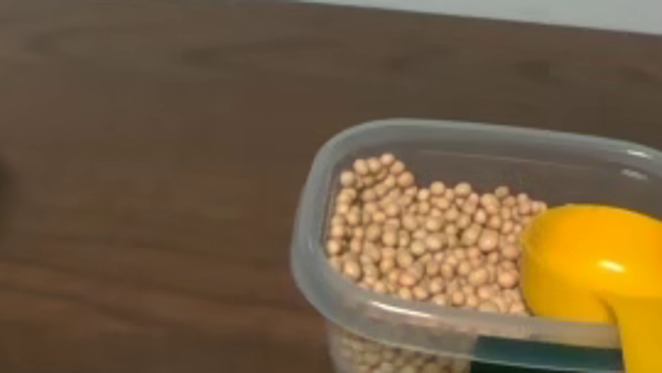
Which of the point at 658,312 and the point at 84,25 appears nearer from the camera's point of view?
the point at 658,312

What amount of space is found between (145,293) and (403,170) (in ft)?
0.40

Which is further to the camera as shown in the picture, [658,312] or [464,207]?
[464,207]

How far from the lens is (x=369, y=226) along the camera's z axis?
30.7 cm

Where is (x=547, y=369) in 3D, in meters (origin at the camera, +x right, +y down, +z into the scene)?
(0.067, 0.056, 0.243)

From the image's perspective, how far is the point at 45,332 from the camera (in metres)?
0.33

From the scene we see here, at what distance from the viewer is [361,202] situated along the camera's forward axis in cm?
31.4

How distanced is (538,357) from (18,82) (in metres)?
0.38

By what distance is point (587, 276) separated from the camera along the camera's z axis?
28.6 cm

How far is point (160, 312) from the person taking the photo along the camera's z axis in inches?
13.46

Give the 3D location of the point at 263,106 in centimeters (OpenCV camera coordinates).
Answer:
(-4.0, -4.9, 48.7)

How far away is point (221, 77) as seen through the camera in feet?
1.68

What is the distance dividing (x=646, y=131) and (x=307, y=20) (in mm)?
255

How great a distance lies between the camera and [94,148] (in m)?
0.44

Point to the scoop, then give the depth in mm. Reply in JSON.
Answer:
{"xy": [619, 268], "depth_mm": 287}

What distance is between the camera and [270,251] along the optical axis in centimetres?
37.7

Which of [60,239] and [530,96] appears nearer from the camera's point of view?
[60,239]

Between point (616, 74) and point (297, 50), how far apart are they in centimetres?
22.8
